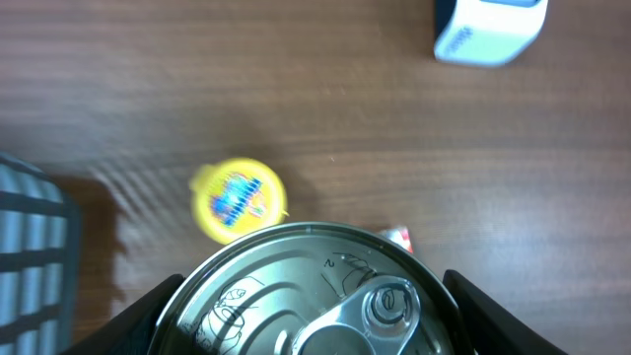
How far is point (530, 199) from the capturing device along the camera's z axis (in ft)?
1.086

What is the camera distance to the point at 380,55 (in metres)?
0.331

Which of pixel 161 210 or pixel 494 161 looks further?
pixel 494 161

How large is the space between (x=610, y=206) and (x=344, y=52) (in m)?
0.332

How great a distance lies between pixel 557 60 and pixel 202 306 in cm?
45.2

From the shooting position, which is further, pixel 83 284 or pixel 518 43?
pixel 518 43

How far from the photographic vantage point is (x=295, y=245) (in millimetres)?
80

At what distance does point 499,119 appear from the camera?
34.0 cm

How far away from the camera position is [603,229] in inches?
13.32

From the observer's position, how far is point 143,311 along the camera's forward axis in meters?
0.069

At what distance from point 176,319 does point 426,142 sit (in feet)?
0.971

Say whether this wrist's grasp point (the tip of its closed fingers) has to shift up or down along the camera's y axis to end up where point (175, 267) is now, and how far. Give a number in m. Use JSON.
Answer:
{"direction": "down", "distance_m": 0.042}

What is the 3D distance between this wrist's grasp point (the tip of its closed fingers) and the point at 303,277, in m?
0.020

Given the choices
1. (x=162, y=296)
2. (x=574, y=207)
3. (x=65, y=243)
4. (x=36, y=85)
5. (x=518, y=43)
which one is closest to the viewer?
(x=162, y=296)

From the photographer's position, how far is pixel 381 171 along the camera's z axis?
0.311 metres

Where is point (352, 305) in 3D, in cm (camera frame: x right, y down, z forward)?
(0.8, 2.9, 7.2)

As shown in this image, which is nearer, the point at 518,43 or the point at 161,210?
the point at 161,210

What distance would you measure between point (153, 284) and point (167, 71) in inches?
7.50

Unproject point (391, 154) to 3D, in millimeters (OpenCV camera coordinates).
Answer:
(75, -24, 315)

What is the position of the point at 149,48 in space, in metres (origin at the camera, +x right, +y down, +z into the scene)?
(-0.155, -0.121, 0.296)

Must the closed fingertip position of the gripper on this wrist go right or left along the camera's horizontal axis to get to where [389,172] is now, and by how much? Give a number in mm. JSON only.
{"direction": "right", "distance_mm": 73}

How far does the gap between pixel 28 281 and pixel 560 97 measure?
1.639ft

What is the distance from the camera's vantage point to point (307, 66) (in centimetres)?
31.7

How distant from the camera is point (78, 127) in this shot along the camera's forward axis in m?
0.276

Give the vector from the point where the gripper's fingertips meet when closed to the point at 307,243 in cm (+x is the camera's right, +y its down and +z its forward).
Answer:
(-0.1, -1.8, -1.5)

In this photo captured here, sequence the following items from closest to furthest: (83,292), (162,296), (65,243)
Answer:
1. (162,296)
2. (65,243)
3. (83,292)

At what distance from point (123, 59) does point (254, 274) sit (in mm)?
299
